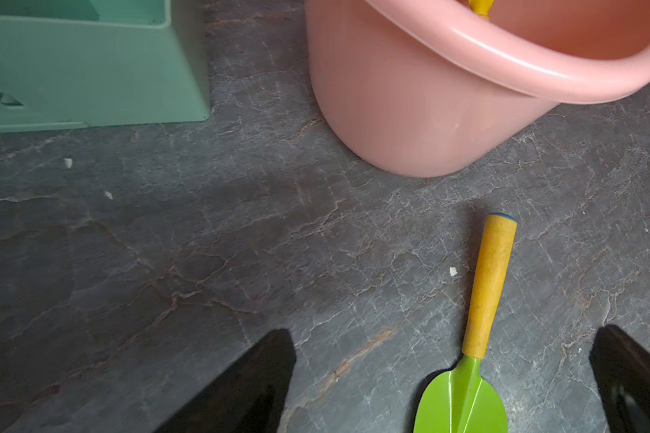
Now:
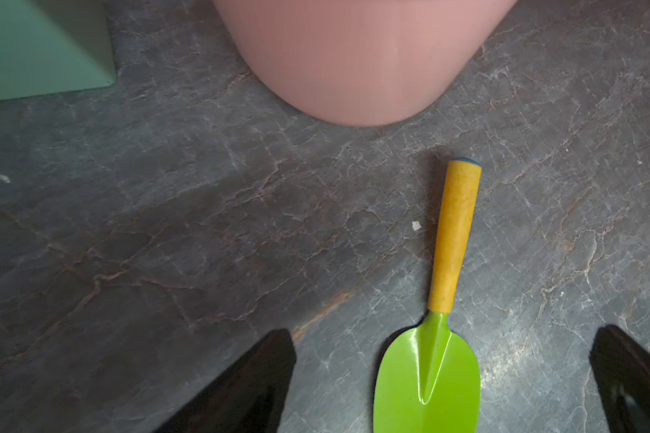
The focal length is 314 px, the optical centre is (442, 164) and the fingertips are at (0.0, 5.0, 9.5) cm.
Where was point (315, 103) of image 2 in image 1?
[376, 153]
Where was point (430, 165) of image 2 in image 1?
[466, 216]
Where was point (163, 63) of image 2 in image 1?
[249, 105]
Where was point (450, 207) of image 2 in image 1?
[489, 257]
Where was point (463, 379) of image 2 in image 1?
[491, 426]
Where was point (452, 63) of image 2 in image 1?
[497, 139]
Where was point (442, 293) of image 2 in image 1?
[478, 338]
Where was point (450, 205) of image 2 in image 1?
[489, 255]
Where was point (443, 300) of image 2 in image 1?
[478, 345]
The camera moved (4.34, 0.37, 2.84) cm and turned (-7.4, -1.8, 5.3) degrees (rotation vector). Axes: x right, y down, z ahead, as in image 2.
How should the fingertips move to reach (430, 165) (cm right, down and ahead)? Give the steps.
Match in image 1: (466, 216)
Lens distortion: small
Without the rotation = (466, 216) rotated by (7.4, 1.8, -5.3) degrees = (478, 172)
Disparity in x = 478 - 430 = 48 px
Pixels from centre = 478 - 442 = 36 px
Depth = (focal length * move right - pixels from centre * move ahead) / disparity = (314 * 4.34 - 36 * 2.84) / 48 = (1362.76 - 102.24) / 48 = 1260.52 / 48 = 26.3 cm
Right of the camera = (x - centre x) * depth / focal length = (430 - 442) * 26.3 / 314 = -1.0 cm
Down from the camera = (y - centre y) * depth / focal length = (165 - 164) * 26.3 / 314 = 0.1 cm
Offset = (right, down, depth) - fingertips = (-1.0, 0.1, 26.3) - (0.0, 5.0, 9.5) = (-1.0, -4.9, 16.8) cm
Between the fingers? no
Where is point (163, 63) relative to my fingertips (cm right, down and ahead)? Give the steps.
Match in image 1: (249, 105)
Lens distortion: small
Without the rotation = (249, 105) rotated by (7.4, 1.8, -5.3) degrees = (250, 81)
Disparity in x = 250 - 163 = 87 px
Pixels from centre = 250 - 442 = -192 px
Depth = (focal length * move right - pixels from centre * move ahead) / disparity = (314 * 4.34 - (-192) * 2.84) / 87 = (1362.76 - (-545.28)) / 87 = 1908.04 / 87 = 21.9 cm
Right of the camera ≈ -19.5 cm
Down from the camera ≈ -6.6 cm
Offset = (right, down, depth) - fingertips = (-19.5, -6.6, 21.9) - (0.0, 5.0, 9.5) = (-19.5, -11.6, 12.4) cm
Between the fingers? no
